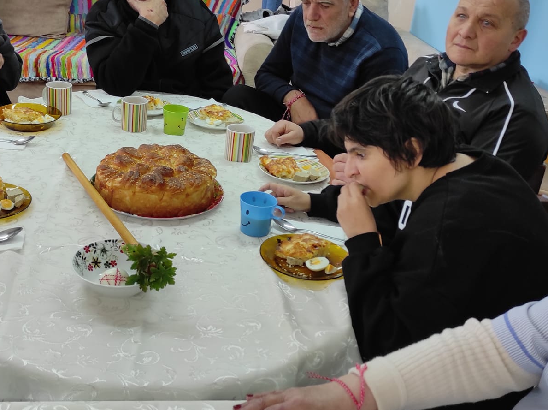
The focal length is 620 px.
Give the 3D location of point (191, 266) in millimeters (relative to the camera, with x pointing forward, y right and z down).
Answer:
(1343, -180, 131)

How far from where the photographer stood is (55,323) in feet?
3.66

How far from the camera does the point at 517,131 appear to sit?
79.7 inches

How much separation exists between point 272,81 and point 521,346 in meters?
2.09

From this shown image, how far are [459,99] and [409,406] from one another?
1315 millimetres

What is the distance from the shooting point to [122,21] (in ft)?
8.66

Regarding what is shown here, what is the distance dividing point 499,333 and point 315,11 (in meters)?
1.85

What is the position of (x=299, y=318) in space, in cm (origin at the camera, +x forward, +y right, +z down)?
(124, 5, 22)

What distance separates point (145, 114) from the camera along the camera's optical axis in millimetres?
2041

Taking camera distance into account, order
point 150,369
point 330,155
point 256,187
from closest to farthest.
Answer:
point 150,369
point 256,187
point 330,155

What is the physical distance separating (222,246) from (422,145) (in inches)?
19.3

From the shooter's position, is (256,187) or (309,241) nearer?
(309,241)

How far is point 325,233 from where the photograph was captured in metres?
1.55

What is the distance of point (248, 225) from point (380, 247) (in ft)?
1.08

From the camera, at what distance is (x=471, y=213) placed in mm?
1250

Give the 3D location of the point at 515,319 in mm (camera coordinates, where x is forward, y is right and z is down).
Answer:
(1162, 413, 195)

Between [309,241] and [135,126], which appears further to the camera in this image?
[135,126]

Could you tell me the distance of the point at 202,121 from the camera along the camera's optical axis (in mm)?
2154

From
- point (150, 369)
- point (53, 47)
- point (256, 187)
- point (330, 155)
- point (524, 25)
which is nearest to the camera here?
point (150, 369)

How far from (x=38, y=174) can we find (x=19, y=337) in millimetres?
703

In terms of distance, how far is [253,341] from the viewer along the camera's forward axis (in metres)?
1.15

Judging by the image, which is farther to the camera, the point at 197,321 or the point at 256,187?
the point at 256,187

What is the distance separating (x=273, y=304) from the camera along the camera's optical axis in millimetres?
1257
